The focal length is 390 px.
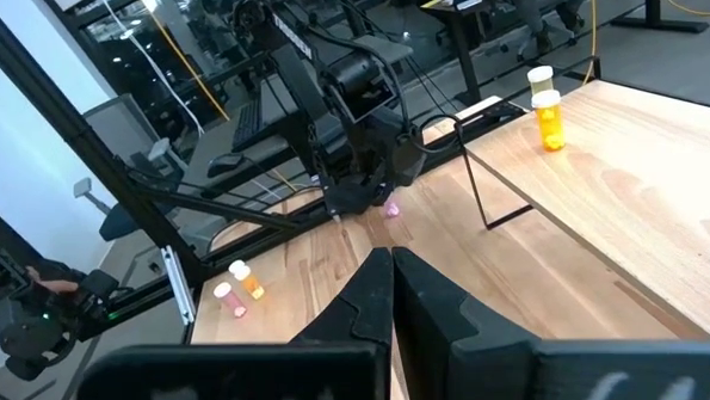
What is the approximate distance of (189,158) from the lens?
2675 mm

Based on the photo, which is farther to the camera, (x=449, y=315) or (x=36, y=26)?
(x=36, y=26)

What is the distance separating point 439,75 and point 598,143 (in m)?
3.467

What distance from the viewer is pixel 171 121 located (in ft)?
11.159

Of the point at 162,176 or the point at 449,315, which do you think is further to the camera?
the point at 162,176

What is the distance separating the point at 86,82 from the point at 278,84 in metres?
2.556

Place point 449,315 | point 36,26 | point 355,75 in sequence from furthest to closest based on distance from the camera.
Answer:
point 36,26 → point 355,75 → point 449,315

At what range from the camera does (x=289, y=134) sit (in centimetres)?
109.0

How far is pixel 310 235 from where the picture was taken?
77.5 centimetres

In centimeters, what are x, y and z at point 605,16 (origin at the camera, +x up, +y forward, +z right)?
(150.8, 310.9, 205.4)

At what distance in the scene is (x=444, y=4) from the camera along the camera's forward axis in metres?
2.428

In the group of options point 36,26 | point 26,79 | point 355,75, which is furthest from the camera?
point 36,26

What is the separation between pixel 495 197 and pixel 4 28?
777mm

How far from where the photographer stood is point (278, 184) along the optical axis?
1071 millimetres

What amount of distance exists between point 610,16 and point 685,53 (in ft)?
3.295

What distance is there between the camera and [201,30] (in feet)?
10.916

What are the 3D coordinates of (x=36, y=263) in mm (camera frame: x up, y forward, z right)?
(-117, 719, -592)

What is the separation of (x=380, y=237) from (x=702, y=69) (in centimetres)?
244.8

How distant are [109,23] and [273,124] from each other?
299.8 centimetres

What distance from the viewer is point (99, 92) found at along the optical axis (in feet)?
10.249

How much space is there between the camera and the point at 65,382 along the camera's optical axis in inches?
89.14

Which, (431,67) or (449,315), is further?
(431,67)

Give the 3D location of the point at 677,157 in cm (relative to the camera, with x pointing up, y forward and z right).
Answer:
(3.9, 34.0, 28.9)
